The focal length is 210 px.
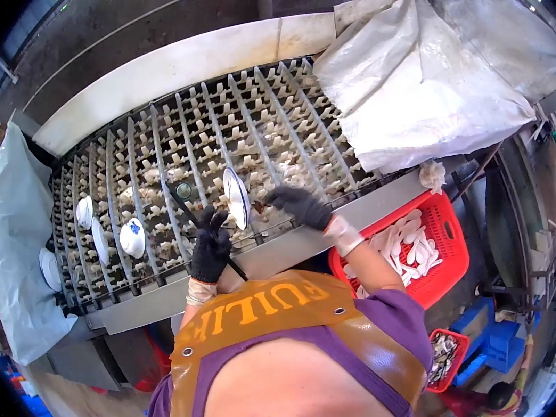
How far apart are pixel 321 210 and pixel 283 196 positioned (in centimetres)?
8.0

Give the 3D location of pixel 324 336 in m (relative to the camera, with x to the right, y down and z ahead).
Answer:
(0.044, 0.126, 0.179)

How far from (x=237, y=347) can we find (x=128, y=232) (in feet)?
1.594

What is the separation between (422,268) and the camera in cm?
71.2

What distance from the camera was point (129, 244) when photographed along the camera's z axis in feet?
1.557

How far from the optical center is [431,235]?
2.373ft

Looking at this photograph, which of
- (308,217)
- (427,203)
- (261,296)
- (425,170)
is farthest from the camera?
(427,203)

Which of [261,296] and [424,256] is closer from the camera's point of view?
[261,296]

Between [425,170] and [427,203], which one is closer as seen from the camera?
[425,170]

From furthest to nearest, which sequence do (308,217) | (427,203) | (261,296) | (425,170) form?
(427,203)
(425,170)
(308,217)
(261,296)

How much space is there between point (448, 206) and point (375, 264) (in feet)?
1.626

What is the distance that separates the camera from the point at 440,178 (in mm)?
548

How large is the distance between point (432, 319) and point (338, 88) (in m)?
1.853

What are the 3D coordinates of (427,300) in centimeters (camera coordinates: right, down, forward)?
(53.3, 33.6, 57.6)

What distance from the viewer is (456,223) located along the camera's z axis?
0.591 m

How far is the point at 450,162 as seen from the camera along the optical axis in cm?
75.3

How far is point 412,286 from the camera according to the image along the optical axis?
2.234ft

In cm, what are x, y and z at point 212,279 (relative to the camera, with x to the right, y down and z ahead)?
(-14.1, 15.2, 42.6)

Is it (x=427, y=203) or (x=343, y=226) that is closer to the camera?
(x=343, y=226)

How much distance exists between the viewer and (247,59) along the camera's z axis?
60.1 centimetres

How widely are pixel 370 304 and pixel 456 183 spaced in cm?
164.9

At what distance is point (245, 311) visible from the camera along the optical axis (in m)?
0.250

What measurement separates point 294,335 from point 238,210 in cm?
42.9
